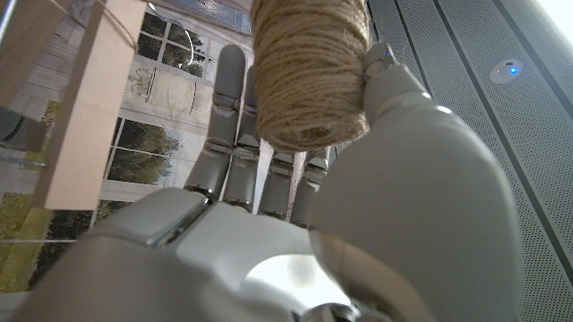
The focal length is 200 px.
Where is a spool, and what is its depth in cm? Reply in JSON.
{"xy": [311, 46], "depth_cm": 8.9}
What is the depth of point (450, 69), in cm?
115.7
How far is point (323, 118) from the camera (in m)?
0.090
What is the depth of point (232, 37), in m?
0.756
